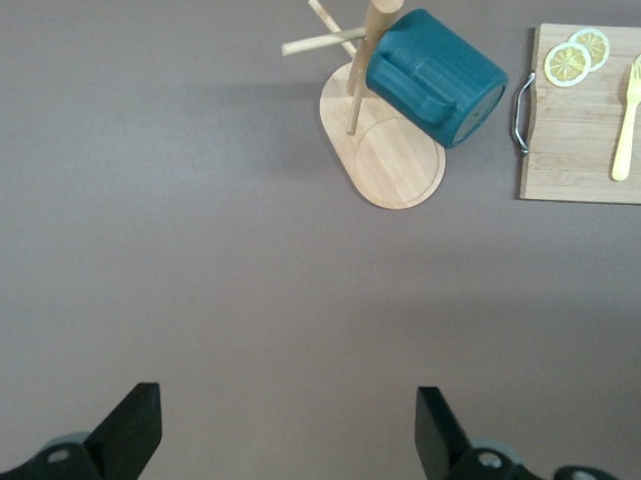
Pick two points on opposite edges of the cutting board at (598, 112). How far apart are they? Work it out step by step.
True size ≈ 23.9 cm
Opposite edges: (595, 202), (602, 26)
Size in pixels = sqrt((602 - 595)^2 + (202 - 26)^2) = 176 px
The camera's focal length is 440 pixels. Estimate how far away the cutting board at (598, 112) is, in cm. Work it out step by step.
Distance = focal length * true size / size in pixels = 440 * 23.9 / 176 = 59.8 cm
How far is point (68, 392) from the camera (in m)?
0.67
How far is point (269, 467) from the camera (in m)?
0.68
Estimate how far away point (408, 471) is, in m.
0.68
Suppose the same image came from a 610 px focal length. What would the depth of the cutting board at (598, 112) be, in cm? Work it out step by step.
Distance = focal length * true size / size in pixels = 610 * 23.9 / 176 = 82.8 cm
